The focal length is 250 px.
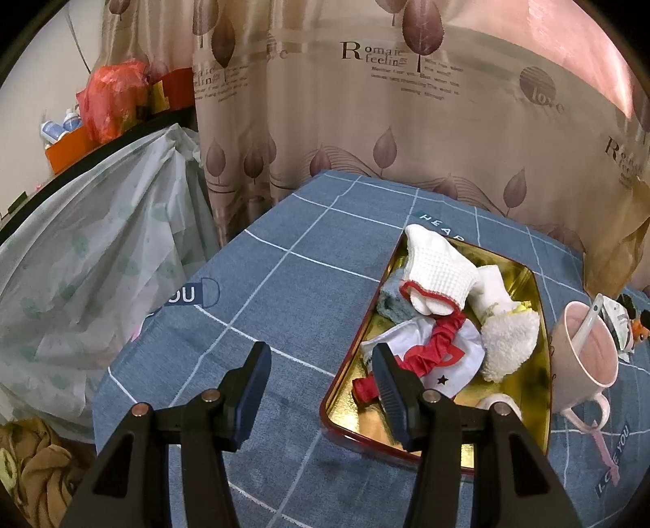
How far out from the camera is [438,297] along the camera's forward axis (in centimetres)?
18.8

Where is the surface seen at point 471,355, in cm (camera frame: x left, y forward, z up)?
(-11.9, 16.4, -5.9)

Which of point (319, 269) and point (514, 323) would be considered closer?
point (514, 323)

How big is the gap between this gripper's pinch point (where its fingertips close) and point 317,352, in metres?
0.093

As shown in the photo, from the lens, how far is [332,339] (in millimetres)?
228

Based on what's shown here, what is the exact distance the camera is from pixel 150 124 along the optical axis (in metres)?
0.438

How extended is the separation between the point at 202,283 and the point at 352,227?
21.9 centimetres

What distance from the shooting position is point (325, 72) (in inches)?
14.39

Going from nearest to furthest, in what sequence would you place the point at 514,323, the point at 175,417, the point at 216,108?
the point at 175,417 < the point at 514,323 < the point at 216,108

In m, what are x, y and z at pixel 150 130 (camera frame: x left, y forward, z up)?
(0.443, 0.446, 0.385)

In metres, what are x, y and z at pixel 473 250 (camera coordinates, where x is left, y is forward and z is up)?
(-0.177, 0.250, 0.034)

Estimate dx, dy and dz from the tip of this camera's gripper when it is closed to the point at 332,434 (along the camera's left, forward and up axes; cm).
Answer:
(-0.9, 3.0, -8.1)

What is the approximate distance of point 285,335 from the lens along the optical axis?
23.1 centimetres

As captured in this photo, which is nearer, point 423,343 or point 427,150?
point 423,343

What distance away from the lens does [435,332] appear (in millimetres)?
189

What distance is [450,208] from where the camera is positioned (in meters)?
0.402

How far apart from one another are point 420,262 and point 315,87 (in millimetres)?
423

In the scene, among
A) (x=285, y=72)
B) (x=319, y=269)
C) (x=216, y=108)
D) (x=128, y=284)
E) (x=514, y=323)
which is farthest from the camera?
(x=128, y=284)

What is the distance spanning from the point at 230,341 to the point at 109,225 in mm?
490

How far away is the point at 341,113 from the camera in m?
0.422

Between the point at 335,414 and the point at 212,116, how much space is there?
560mm

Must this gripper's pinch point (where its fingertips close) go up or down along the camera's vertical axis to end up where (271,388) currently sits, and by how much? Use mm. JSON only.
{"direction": "down", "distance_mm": 56}

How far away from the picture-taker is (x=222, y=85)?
14.72 inches

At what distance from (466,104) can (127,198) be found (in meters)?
0.742

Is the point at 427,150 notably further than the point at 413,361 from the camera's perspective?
Yes

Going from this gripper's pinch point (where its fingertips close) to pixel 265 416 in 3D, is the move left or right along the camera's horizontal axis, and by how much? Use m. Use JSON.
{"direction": "left", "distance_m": 0.044}

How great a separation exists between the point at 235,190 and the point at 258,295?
0.442m
